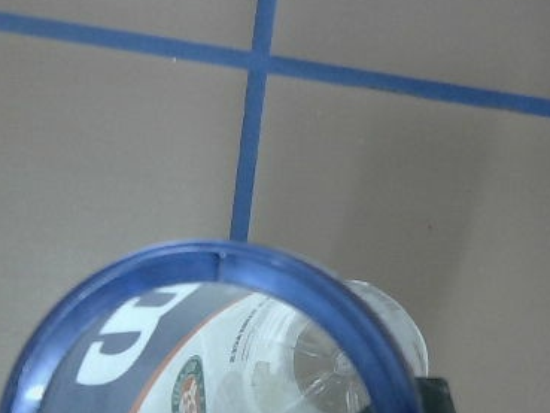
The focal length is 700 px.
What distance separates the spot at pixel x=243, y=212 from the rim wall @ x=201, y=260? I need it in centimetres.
24.2 centimetres.

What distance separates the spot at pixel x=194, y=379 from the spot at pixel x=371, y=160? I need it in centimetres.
22.5 centimetres.

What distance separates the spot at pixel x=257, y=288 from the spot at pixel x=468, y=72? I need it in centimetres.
27.6 centimetres.

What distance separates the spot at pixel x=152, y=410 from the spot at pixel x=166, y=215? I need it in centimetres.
22.0 centimetres.

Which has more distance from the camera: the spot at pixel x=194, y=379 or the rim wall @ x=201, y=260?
The spot at pixel x=194, y=379.

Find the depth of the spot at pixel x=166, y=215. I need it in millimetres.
386 millimetres.

